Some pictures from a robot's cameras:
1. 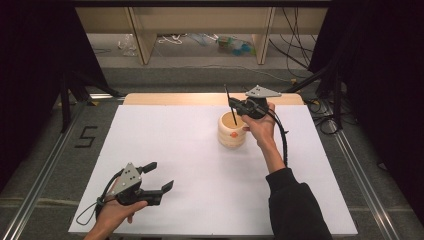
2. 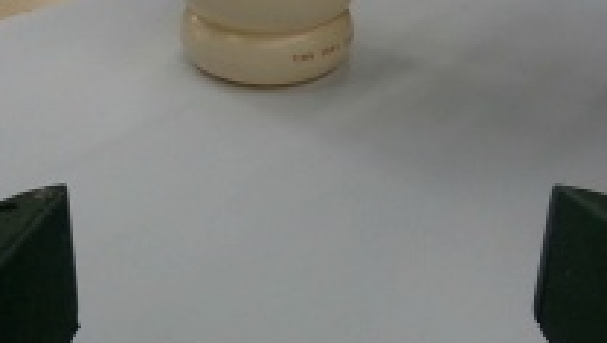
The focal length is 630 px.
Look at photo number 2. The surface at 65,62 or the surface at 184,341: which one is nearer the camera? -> the surface at 184,341
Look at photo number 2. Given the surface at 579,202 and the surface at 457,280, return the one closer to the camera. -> the surface at 579,202
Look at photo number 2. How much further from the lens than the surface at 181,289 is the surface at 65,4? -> 22 centimeters
